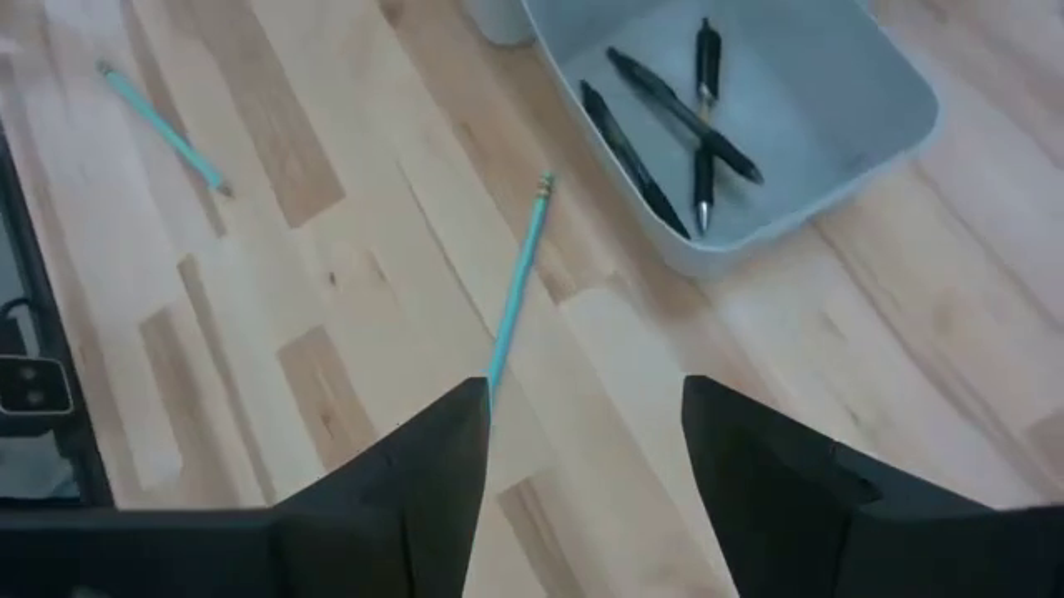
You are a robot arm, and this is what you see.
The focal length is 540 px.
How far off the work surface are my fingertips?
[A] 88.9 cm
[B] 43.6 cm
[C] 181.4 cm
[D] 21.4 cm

D

